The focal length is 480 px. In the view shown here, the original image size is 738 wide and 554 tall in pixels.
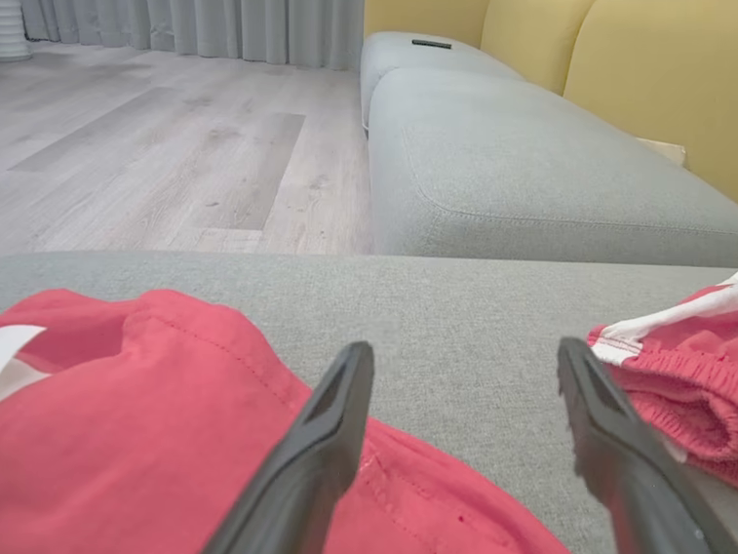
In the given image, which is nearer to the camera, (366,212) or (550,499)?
(550,499)

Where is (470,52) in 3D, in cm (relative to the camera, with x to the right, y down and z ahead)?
(40.3, -89.3, 191.2)

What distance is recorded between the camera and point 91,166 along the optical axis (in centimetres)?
155.5

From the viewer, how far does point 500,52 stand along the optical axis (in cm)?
216.4

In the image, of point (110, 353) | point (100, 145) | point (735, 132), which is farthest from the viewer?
point (100, 145)

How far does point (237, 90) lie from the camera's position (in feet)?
8.582

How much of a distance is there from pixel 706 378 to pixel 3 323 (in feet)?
0.946

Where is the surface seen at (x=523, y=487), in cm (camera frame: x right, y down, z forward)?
(6.5, 9.0, 19.0)

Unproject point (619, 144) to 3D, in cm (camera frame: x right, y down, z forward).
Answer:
(46.4, -25.0, 83.9)

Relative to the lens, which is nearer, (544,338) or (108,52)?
(544,338)

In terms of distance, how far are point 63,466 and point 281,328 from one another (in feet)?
0.502

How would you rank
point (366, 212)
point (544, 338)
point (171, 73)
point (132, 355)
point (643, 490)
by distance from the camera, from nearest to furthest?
point (643, 490), point (132, 355), point (544, 338), point (366, 212), point (171, 73)

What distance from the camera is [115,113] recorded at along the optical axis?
2068 mm

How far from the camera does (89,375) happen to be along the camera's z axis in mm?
169

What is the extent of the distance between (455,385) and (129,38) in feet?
12.579

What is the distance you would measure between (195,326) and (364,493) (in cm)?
8.7

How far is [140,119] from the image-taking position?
2.012 m

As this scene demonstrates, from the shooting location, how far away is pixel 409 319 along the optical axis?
30.3 cm

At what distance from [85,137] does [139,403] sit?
189.8cm

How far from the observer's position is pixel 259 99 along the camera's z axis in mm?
2482

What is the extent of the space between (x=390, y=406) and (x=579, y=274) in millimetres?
233

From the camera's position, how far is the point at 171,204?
135.5 cm

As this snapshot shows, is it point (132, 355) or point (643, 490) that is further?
point (132, 355)
